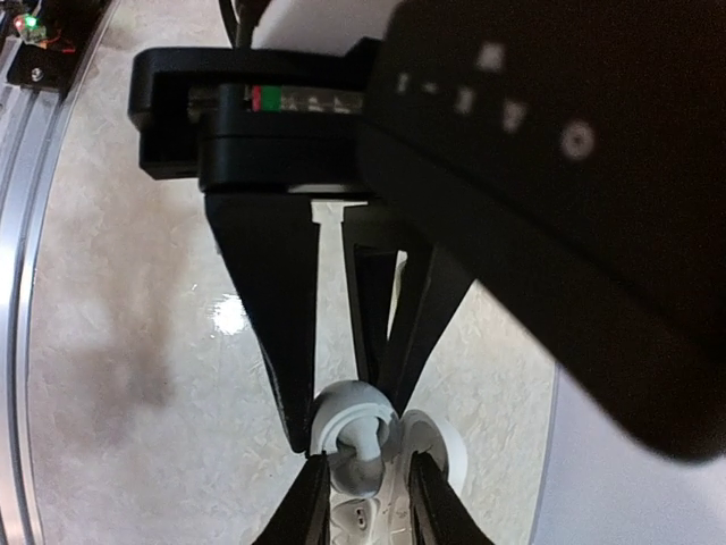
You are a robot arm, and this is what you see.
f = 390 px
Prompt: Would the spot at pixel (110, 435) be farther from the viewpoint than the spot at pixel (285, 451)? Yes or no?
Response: No.

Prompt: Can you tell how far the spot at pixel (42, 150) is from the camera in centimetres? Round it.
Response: 24

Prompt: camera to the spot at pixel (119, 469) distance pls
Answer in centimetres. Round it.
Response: 25

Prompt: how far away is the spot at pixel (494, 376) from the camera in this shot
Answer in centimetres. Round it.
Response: 50

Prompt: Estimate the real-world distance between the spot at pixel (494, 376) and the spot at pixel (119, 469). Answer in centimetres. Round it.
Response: 46

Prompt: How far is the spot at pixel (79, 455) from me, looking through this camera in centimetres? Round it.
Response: 24

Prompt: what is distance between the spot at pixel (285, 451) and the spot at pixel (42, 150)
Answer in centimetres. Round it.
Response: 35

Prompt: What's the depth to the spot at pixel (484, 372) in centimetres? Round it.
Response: 49

